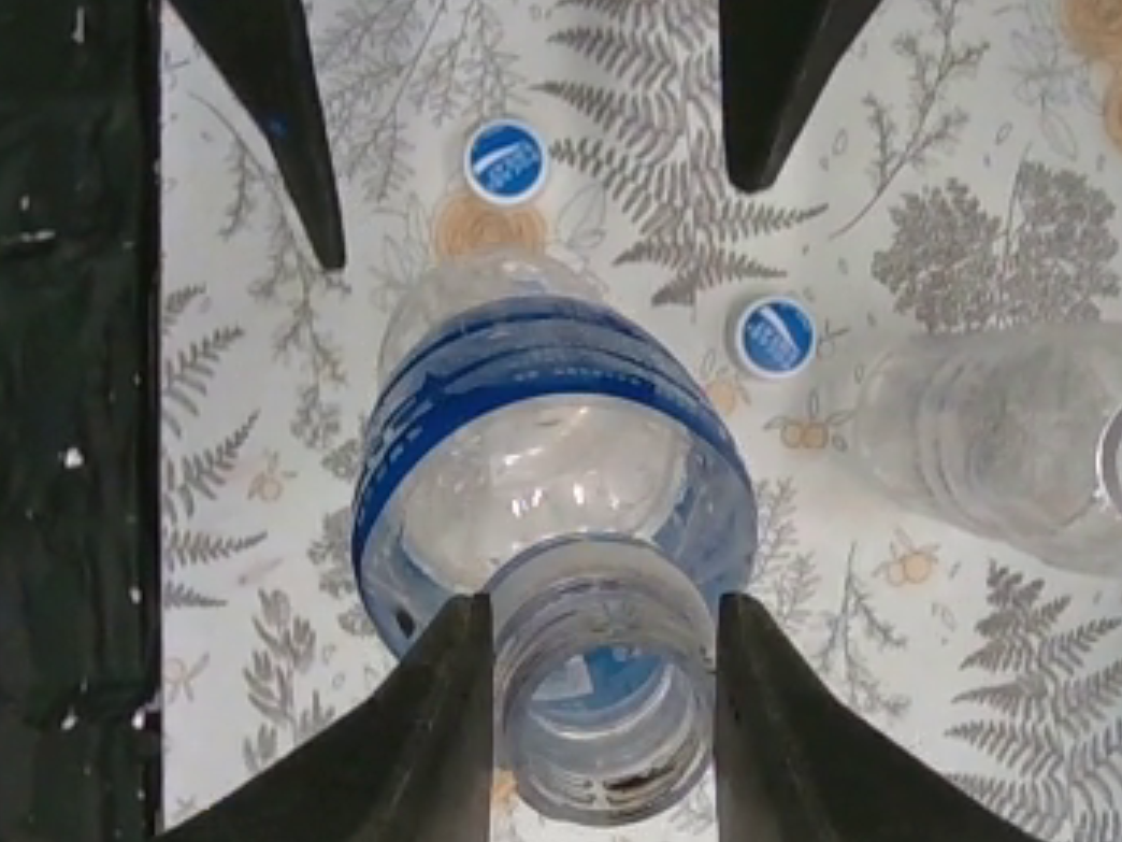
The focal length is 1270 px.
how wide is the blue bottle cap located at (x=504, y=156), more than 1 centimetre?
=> Yes
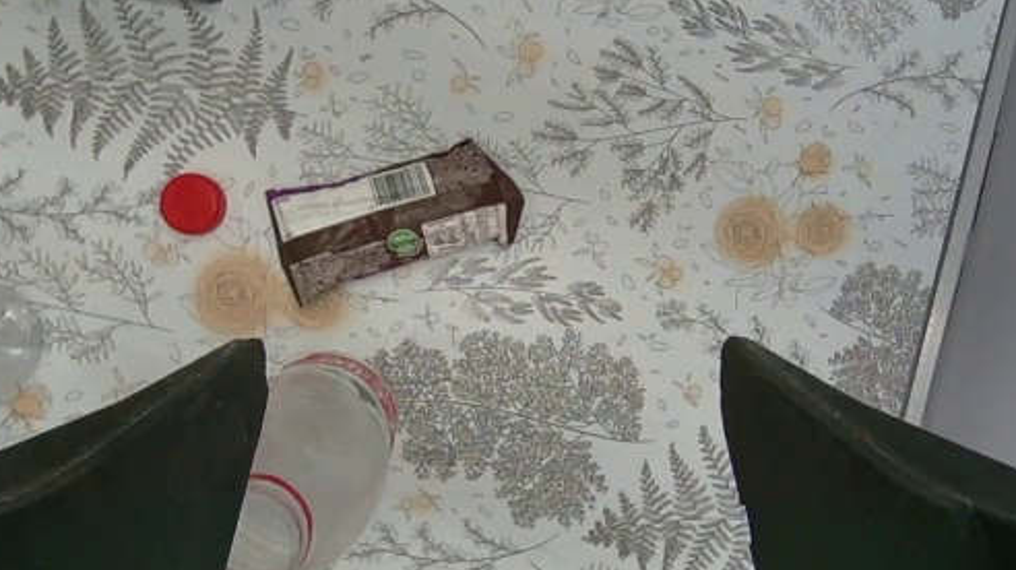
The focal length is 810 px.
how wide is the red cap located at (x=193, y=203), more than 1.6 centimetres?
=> Yes
